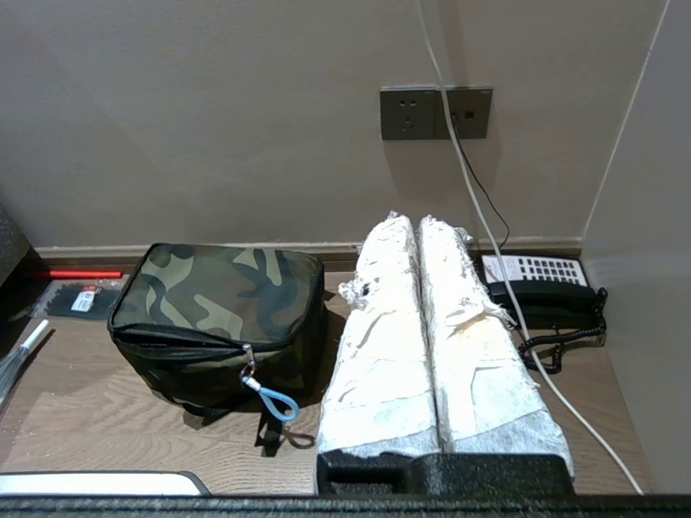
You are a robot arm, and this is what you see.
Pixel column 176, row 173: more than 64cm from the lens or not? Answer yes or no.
Yes.

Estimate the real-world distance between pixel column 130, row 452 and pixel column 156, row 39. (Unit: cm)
The actual distance between pixel column 130, row 452 and pixel column 156, row 39 is close to 64.8cm.

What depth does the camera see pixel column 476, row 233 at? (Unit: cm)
Relative to the camera, pixel column 476, row 233 sits at a depth of 91.4cm.

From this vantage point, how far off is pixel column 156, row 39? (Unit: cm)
The distance from the camera to pixel column 156, row 39 is 69.2cm.

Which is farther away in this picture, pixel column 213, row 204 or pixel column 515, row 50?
For pixel column 213, row 204 versus pixel column 515, row 50, the deeper object is pixel column 213, row 204.

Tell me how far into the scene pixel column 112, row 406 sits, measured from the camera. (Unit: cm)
Along the camera's viewing axis, pixel column 112, row 406 is 84.0cm out.

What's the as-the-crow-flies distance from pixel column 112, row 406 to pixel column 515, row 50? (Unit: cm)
distance from pixel column 112, row 406 to pixel column 515, row 50 is roughly 88.8cm

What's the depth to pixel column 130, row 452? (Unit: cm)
From where the picture was taken, pixel column 130, row 452 is about 77.5cm away.

